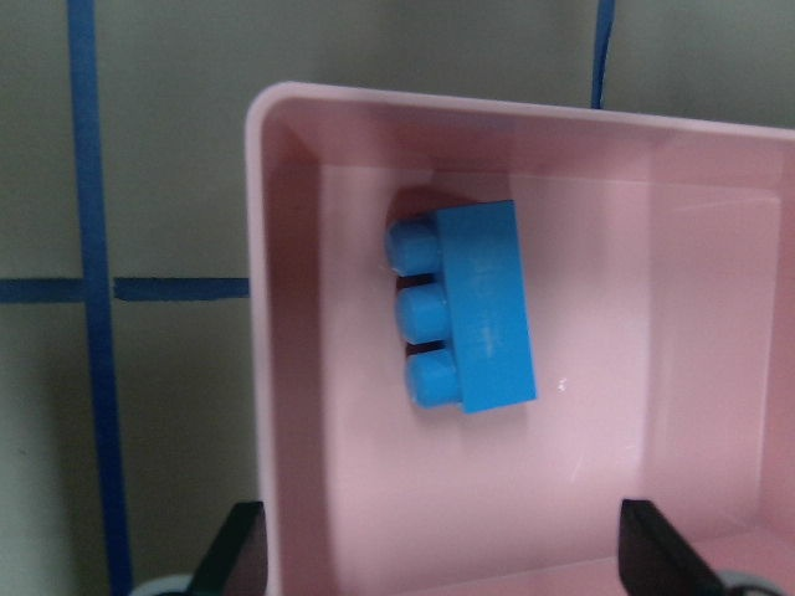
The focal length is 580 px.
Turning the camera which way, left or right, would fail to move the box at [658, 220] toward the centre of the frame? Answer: left
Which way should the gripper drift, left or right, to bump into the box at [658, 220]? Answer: right
